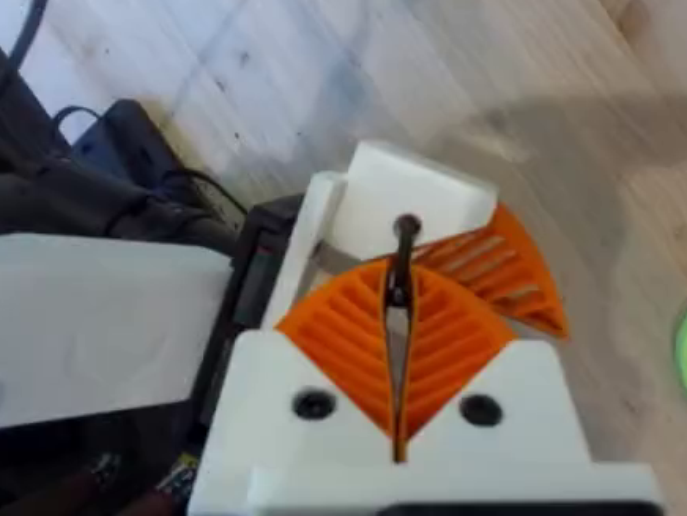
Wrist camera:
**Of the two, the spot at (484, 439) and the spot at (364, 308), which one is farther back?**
Of the spot at (484, 439) and the spot at (364, 308), the more distant from the viewpoint is the spot at (364, 308).

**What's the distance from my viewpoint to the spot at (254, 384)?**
The camera is separated from the spot at (254, 384) by 4.9 inches.

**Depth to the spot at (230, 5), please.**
Along the camera's viewing axis, the spot at (230, 5) is 15.5 inches out.

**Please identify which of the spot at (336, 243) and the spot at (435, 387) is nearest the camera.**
Of the two, the spot at (336, 243) and the spot at (435, 387), the one nearest the camera is the spot at (435, 387).

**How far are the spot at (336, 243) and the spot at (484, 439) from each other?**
The 3D distance between the spot at (336, 243) and the spot at (484, 439) comes to 4.4 inches.

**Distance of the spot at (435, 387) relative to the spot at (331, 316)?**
The distance separating the spot at (331, 316) and the spot at (435, 387) is roughly 1.3 inches.

